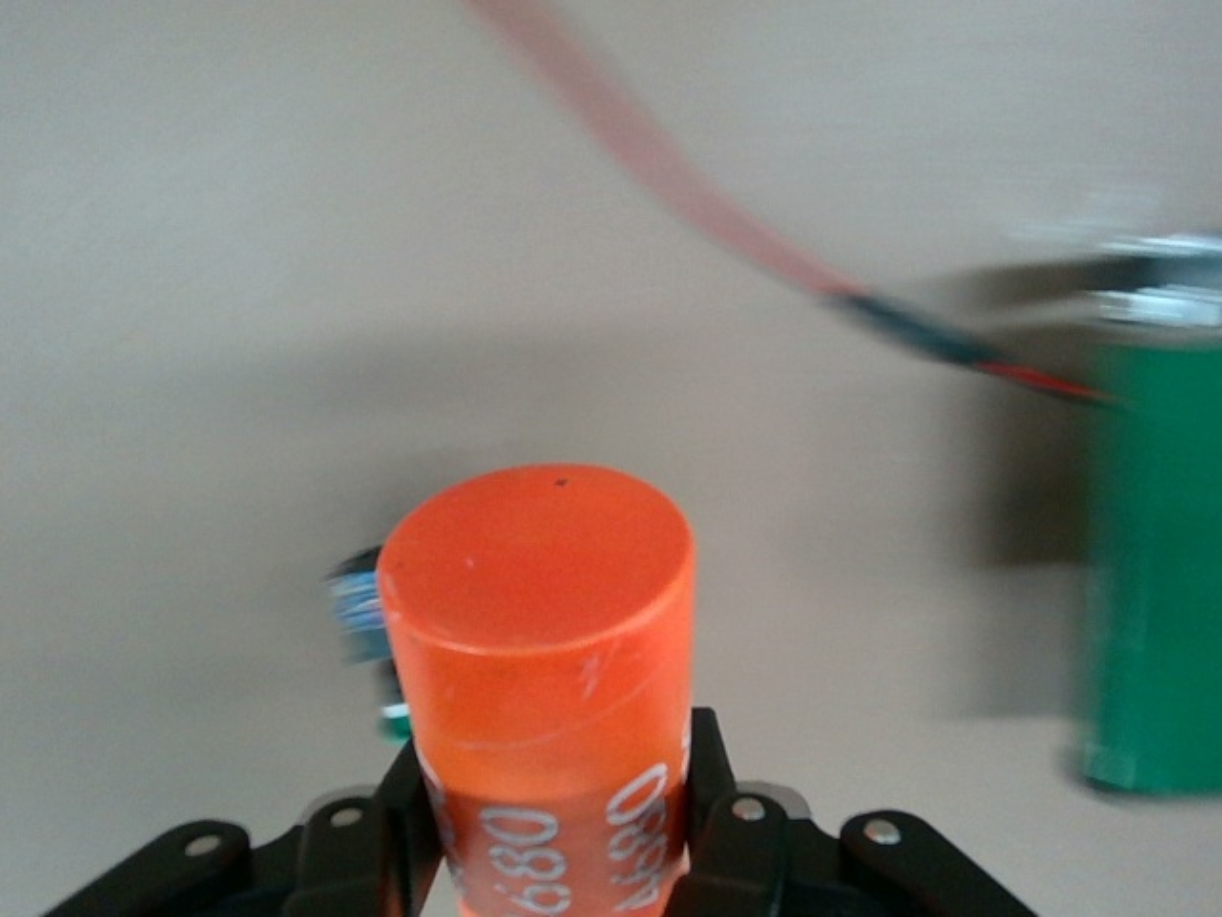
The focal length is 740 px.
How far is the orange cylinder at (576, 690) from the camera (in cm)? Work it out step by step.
Physical size ≈ 4.1 cm
Edges: (405, 690), (690, 690)
Apparent size = 690 − 405 = 285 px
Distance from the camera = focal length × physical size / apparent size = 740 × 4.1 / 285 = 10.6 cm
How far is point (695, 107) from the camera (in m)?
0.249
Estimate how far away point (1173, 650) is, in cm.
22.6
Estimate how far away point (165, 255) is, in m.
0.280
